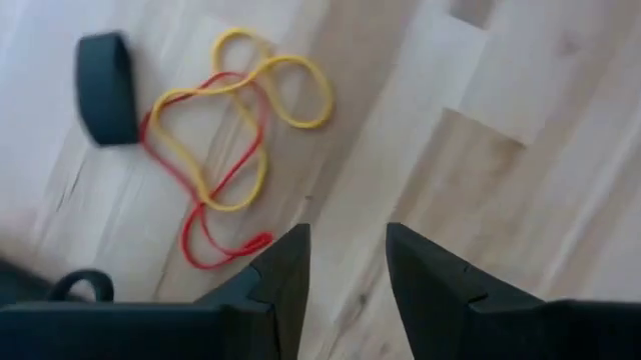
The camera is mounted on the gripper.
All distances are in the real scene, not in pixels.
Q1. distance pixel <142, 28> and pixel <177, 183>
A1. Roughly 8.3 cm.

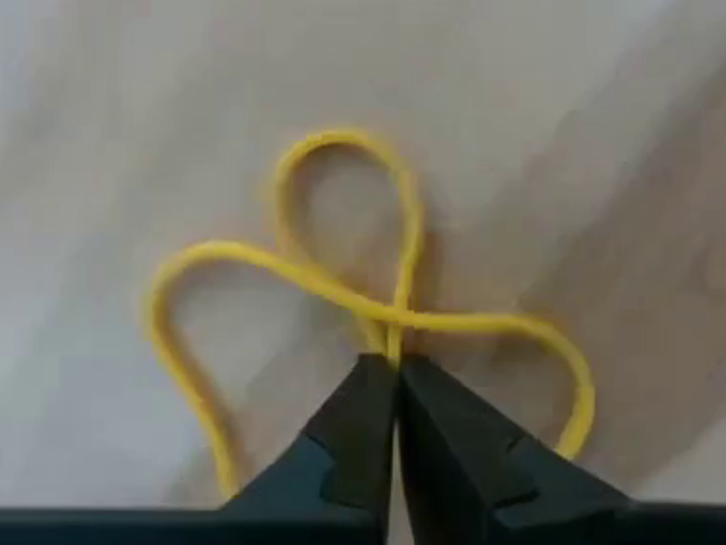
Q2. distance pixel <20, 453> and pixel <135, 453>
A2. Roughly 2.5 cm.

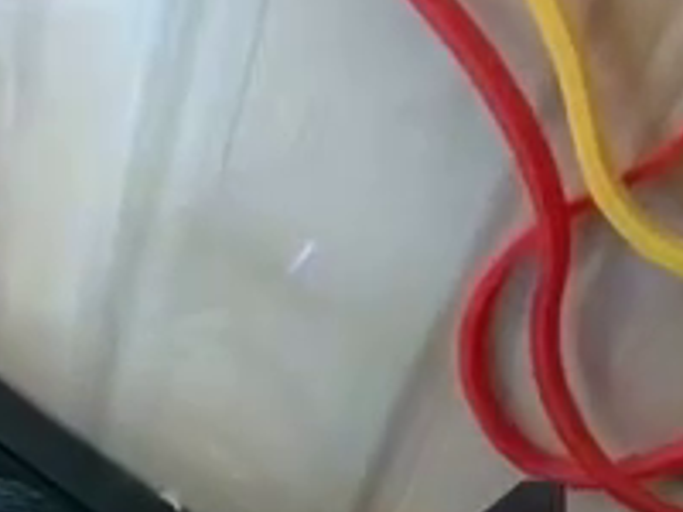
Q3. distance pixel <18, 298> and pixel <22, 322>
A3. Roughly 0.4 cm.

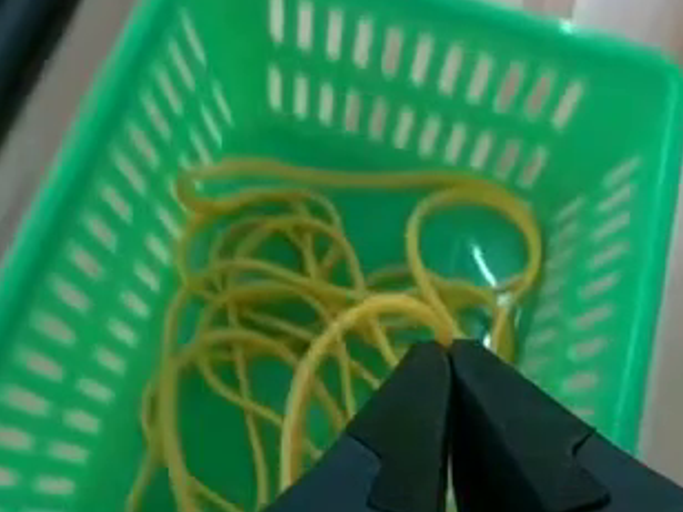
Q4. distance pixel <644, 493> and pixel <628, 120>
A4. Roughly 11.3 cm.

